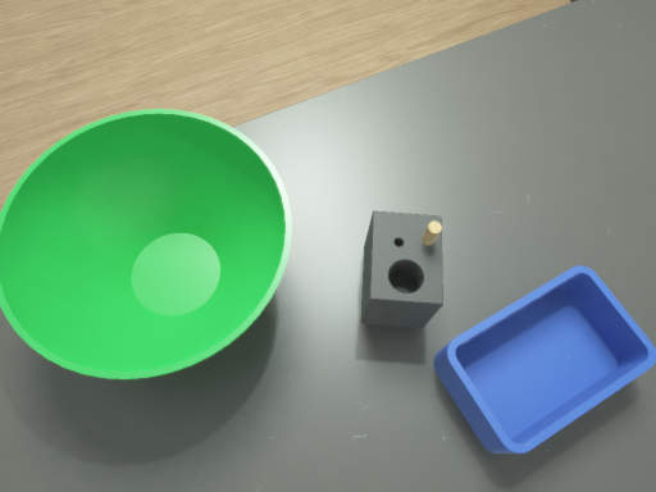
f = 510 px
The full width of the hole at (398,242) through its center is 0.7 cm.
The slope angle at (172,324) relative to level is 45 deg.
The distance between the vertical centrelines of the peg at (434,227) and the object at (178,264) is 17.8 cm.
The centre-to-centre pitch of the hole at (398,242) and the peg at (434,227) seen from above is 1.9 cm.
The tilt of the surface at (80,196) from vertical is 32 deg.
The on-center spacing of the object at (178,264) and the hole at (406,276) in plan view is 16.3 cm.
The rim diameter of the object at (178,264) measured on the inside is 17.0 cm.
